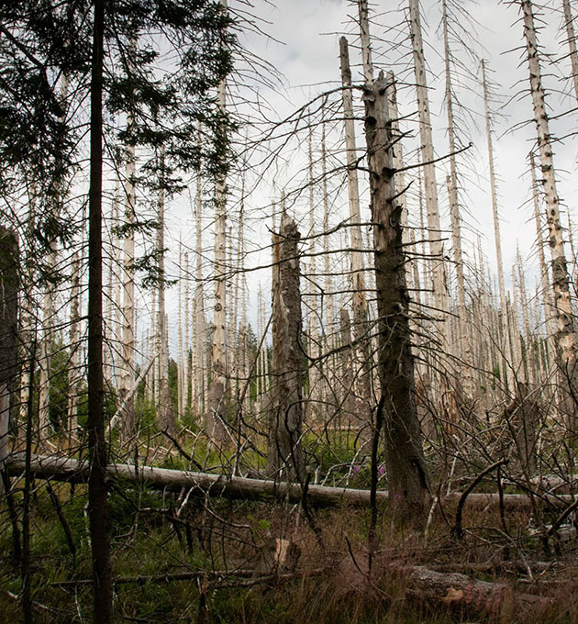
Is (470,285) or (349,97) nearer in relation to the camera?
(470,285)

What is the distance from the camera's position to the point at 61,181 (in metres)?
2.85

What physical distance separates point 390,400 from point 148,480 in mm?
2626

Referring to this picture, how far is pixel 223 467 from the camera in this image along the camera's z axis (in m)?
4.84

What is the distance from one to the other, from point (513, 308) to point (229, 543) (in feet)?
132

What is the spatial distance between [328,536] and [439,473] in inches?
97.8

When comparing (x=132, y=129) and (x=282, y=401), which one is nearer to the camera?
(x=132, y=129)

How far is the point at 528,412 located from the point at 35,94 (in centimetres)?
499

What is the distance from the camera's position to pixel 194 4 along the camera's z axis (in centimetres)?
292

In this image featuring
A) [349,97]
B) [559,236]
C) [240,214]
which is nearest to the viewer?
[240,214]

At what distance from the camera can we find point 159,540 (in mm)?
4152

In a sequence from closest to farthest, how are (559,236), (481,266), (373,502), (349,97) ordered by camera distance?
(373,502) → (349,97) → (559,236) → (481,266)

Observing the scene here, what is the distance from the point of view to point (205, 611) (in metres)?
2.76

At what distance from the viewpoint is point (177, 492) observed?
498 cm

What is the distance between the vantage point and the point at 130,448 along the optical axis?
649cm

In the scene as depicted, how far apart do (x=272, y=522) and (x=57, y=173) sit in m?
3.21

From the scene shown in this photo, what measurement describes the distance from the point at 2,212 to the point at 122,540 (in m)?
3.13

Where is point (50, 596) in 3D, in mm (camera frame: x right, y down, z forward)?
(-1571, 1879, 3117)

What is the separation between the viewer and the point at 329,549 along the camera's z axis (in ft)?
11.9

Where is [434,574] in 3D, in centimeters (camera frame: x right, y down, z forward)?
(98, 177, 318)

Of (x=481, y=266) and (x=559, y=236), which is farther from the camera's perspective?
(x=481, y=266)

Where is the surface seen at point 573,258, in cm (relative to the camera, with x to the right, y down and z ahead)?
(278, -52, 462)

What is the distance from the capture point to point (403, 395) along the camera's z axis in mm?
4125
